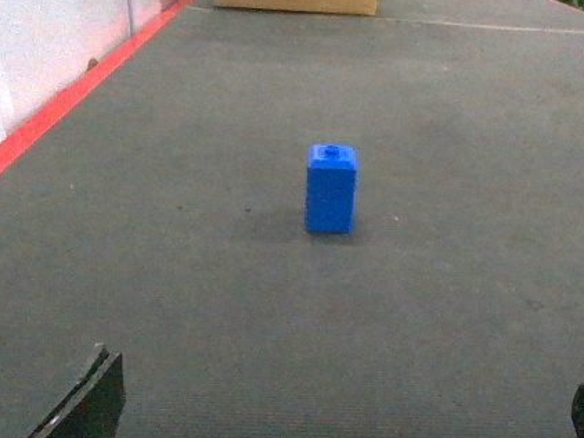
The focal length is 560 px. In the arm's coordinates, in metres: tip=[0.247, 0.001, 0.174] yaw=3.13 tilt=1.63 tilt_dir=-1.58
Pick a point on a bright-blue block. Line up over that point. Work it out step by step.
Bright-blue block: pixel (332, 168)
Where the gripper would land: below the image
Gap right in the image ≈ 0.016 m
Gap up in the image ≈ 0.405 m
Image right, in the arm's axes = (cos(yaw), sin(yaw)) = (cos(3.13), sin(3.13)) = (-1.000, 0.012)
Image up, in the arm's axes = (-sin(yaw), cos(yaw)) = (-0.012, -1.000)
Move = gap right * image right + gap up * image up = 0.016 * (-1.000, 0.012) + 0.405 * (-0.012, -1.000) = (-0.021, -0.405) m
Goal = tip + move = (0.247, 0.001) + (-0.021, -0.405) = (0.226, -0.404) m
Distance to move = sqrt((-0.021)^2 + (-0.405)^2) = 0.406 m
Already lined up (within 0.02 m)? 0.406 >= 0.02, so no
